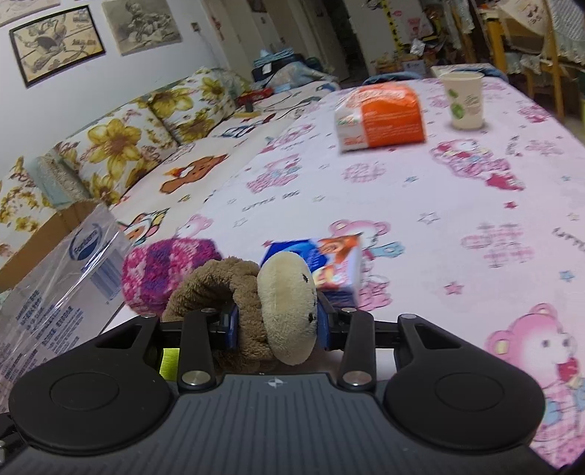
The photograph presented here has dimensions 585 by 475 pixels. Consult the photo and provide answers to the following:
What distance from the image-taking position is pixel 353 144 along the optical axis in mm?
343

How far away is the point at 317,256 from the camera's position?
0.574ft

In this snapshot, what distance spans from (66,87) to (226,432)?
1504mm

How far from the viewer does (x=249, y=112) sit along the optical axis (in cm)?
130.4

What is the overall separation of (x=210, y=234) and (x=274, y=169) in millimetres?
147

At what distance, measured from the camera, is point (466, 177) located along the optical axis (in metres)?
0.226

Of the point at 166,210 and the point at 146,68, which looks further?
the point at 146,68

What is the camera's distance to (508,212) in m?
0.172

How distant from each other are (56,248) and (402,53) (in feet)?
12.874

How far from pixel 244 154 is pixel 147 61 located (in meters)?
1.143

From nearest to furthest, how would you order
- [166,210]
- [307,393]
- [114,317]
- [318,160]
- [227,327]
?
[307,393]
[227,327]
[114,317]
[318,160]
[166,210]

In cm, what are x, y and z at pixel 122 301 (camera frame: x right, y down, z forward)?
(-17.6, 6.8, 24.3)

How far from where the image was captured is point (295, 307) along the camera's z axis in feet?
0.350

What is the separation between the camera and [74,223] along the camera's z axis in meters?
0.311

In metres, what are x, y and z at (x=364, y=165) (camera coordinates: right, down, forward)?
(0.086, -0.084, 0.310)

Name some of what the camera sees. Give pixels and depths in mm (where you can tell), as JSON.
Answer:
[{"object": "paper cup", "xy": [464, 99], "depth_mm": 280}, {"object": "brown plush ring", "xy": [219, 293]}, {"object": "blue tissue pack", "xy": [330, 264], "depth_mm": 167}, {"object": "orange-and-white packet", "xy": [382, 120], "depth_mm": 307}]

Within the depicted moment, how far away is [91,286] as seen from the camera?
0.694 ft

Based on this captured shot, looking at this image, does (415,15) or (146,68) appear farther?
(415,15)
